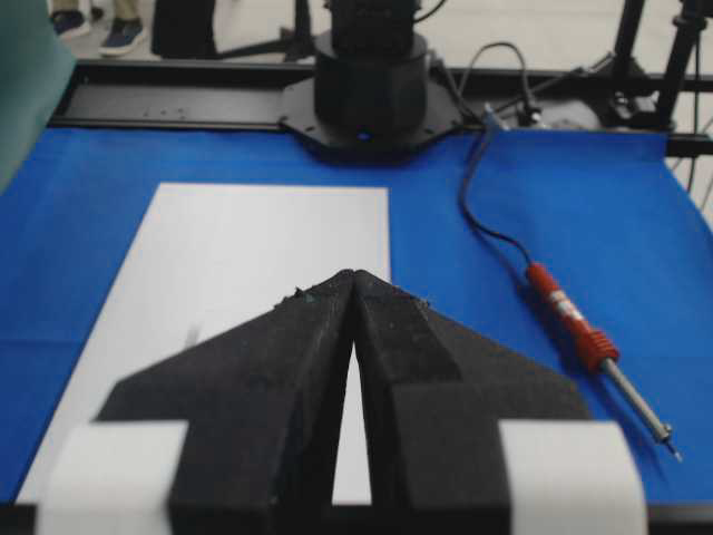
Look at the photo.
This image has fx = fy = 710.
At which pixel can you see the iron, and how far away, in cm?

574,323, 46.2cm

